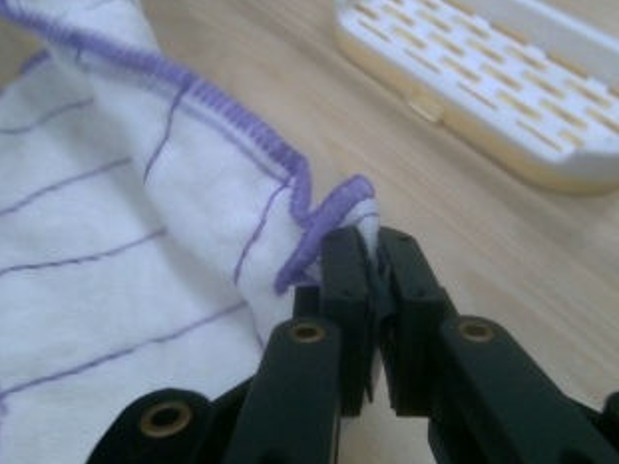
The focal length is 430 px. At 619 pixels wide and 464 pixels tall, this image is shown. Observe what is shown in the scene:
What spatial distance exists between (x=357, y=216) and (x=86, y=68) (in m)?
0.132

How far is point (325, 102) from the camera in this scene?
209 mm

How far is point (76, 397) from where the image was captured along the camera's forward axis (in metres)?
0.145

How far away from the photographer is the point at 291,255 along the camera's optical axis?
11.9 centimetres

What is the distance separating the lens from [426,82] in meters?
0.190

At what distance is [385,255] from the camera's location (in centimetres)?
9.2

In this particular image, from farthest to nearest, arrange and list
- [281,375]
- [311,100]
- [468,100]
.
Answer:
[311,100] > [468,100] > [281,375]

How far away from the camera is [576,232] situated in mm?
165

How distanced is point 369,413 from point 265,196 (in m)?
0.079

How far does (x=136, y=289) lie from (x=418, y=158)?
0.420ft

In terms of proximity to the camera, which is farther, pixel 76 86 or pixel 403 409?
pixel 76 86

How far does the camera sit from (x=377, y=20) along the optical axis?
0.216 meters

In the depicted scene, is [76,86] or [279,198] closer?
[279,198]

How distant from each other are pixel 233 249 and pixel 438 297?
0.254 ft

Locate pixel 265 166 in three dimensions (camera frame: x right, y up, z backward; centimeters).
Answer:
(-1.4, 2.2, -14.3)

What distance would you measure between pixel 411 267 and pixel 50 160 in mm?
182

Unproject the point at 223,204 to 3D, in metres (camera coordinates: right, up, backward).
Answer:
(-0.028, 0.009, -0.142)

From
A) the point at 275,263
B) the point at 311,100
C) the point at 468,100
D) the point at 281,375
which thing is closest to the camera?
the point at 281,375

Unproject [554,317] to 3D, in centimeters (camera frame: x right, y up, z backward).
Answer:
(8.7, -3.0, -15.0)

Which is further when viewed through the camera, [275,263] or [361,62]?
[361,62]

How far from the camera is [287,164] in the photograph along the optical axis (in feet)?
0.468

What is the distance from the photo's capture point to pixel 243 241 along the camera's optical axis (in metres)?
0.135

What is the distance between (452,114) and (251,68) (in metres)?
0.106
